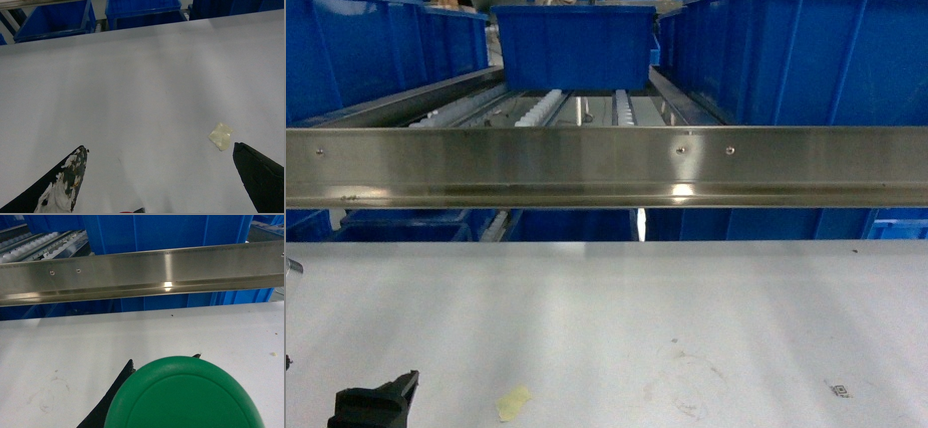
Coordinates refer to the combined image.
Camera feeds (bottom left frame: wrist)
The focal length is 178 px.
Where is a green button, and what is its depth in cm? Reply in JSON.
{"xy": [186, 397], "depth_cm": 7.2}
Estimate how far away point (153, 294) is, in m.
0.405
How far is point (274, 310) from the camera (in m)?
0.460
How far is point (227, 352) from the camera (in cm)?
38.1
